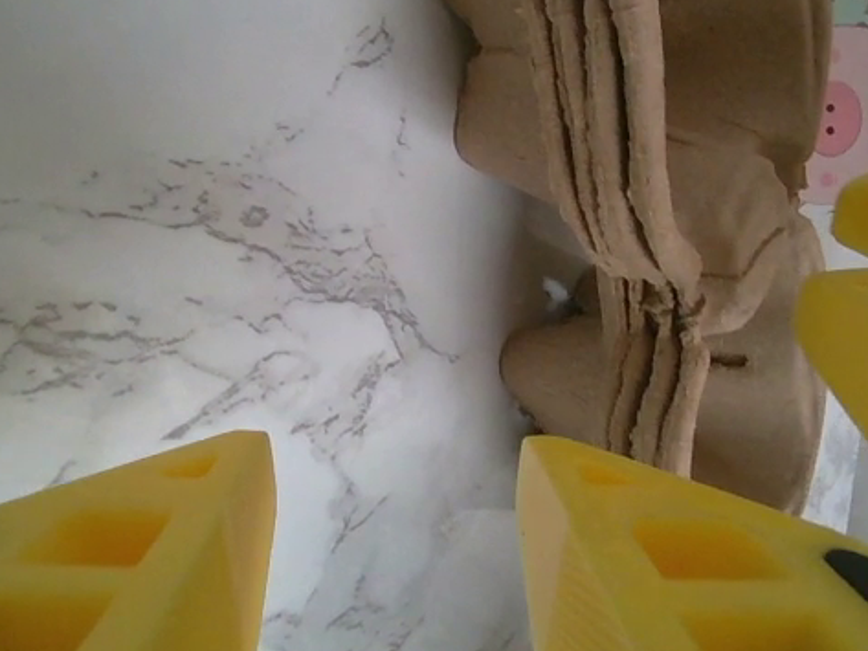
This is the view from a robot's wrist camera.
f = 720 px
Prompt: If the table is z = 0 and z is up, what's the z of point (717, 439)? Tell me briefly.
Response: It's 3.6 centimetres up.

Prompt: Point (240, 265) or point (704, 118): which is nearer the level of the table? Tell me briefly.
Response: Point (240, 265) is lower.

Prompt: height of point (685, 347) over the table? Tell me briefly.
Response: Its height is 5.5 centimetres.

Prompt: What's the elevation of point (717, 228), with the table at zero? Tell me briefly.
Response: Its height is 5.5 centimetres.

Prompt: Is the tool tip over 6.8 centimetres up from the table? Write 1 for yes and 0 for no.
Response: 0

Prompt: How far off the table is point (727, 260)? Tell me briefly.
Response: It's 5.7 centimetres up.

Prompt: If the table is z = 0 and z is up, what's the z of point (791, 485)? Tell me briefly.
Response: It's 5.6 centimetres up.

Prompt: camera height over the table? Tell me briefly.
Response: The camera is at 10.7 centimetres.

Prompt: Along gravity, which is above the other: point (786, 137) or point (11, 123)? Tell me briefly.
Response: It's point (786, 137).

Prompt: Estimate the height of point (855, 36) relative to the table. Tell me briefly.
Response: Its height is 4.4 centimetres.

